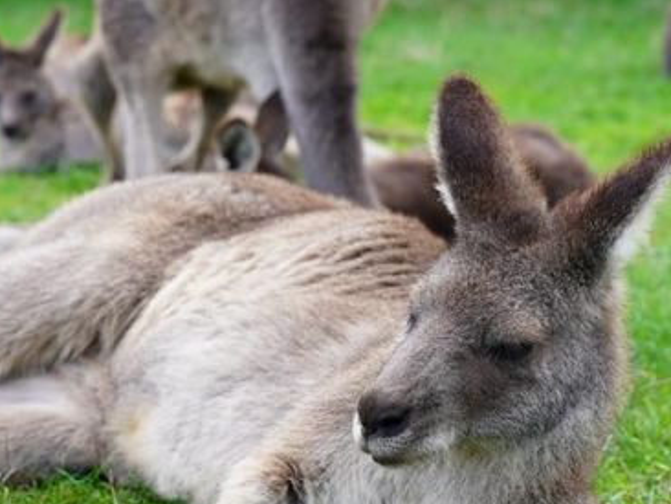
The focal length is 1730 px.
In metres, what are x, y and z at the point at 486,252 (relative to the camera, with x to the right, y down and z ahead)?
(0.25, 0.00, 2.93)

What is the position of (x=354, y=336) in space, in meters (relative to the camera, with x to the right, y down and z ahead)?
(0.04, 0.17, 3.43)

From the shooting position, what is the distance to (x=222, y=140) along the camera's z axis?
527 centimetres

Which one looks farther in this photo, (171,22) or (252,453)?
(171,22)

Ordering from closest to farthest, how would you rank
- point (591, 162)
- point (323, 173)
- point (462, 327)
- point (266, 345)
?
point (462, 327) → point (266, 345) → point (323, 173) → point (591, 162)

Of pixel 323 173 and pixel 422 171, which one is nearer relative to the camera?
pixel 323 173

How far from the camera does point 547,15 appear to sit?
44.8 feet

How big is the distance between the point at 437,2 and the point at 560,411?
11.7 metres

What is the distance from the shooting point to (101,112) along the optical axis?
7018mm

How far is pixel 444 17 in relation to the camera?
13.4 m

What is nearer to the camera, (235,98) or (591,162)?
(235,98)

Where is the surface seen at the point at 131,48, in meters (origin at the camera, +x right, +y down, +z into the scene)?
(-0.69, -0.69, 5.88)

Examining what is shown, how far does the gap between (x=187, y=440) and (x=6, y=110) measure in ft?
15.9

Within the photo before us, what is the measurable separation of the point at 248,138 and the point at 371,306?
1.80m

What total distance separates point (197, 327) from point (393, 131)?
4.73 m

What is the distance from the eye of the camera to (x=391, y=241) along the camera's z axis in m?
3.86

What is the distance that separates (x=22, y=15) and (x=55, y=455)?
969cm

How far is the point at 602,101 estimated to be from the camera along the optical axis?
31.1 feet

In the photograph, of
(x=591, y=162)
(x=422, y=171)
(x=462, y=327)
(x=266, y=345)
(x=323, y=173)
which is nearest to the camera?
(x=462, y=327)

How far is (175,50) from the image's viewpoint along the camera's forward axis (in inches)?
231

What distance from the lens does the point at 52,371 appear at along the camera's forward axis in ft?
12.7

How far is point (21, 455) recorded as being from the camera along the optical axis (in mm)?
3636

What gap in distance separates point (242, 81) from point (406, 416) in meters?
3.33
